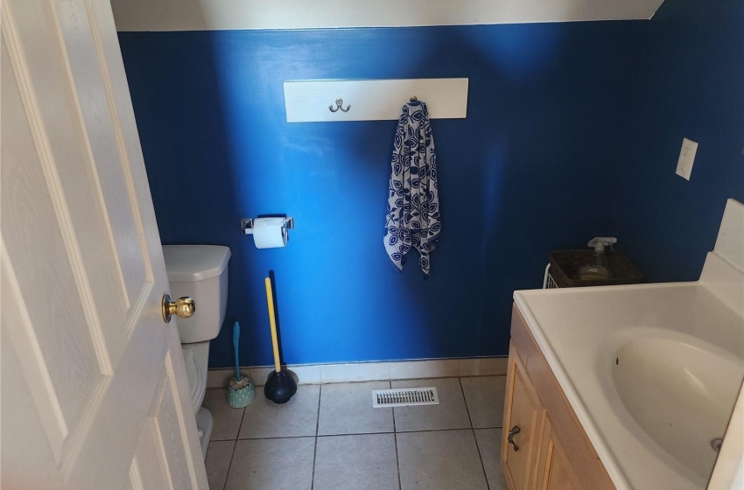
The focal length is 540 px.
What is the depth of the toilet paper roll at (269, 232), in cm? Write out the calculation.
Edges: (252, 233), (287, 233)
Actual size parallel to the image plane ≈ 13.1 cm
Size in the image = 287 - 252 = 35 px
Depth = focal length * actual size / size in the image = 540 * 13.1 / 35 = 202.1 cm
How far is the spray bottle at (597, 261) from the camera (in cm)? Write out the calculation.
Edges: (602, 237), (592, 280)
Actual size parallel to the image plane ≈ 15.8 cm
Size in the image = sqrt((602 - 592)^2 + (280 - 237)^2) = 44 px
Depth = focal length * actual size / size in the image = 540 * 15.8 / 44 = 193.9 cm
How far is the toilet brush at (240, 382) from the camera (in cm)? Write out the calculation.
Edges: (238, 321), (231, 408)
Actual size parallel to the image plane ≈ 36.7 cm
Size in the image = sqrt((238 - 231)^2 + (408 - 321)^2) = 87 px
Depth = focal length * actual size / size in the image = 540 * 36.7 / 87 = 227.8 cm
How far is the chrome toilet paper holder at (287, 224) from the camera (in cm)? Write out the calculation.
Edges: (240, 226), (293, 220)
Actual size parallel to the image plane ≈ 20.4 cm
Size in the image = sqrt((293 - 240)^2 + (226 - 220)^2) = 53 px
Depth = focal length * actual size / size in the image = 540 * 20.4 / 53 = 207.8 cm
